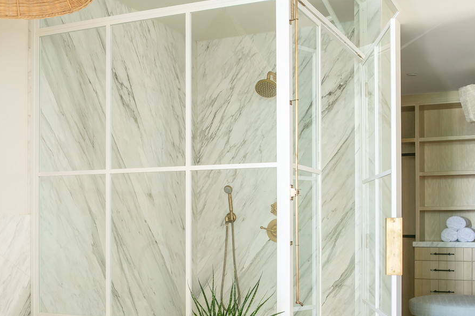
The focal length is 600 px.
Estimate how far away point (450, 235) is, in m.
6.508
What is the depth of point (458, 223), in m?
6.488
